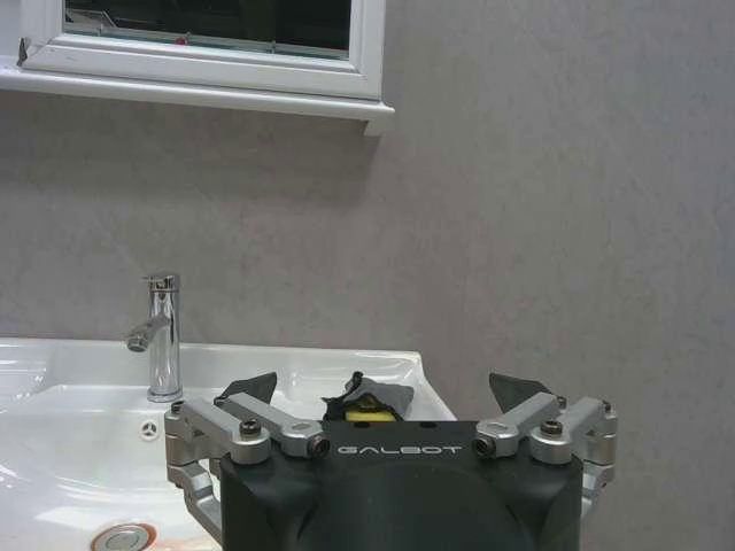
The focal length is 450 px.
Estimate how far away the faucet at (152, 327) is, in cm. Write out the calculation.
True size ≈ 18.9 cm
Opposite edges: (152, 275), (154, 401)
Apparent size = √((154 - 152)² + (401 - 275)²) = 126 px
Distance from the camera = focal length × true size / apparent size = 450 × 18.9 / 126 = 67.5 cm
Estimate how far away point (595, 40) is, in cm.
75.9
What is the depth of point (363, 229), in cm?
75.0
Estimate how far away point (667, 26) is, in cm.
76.8
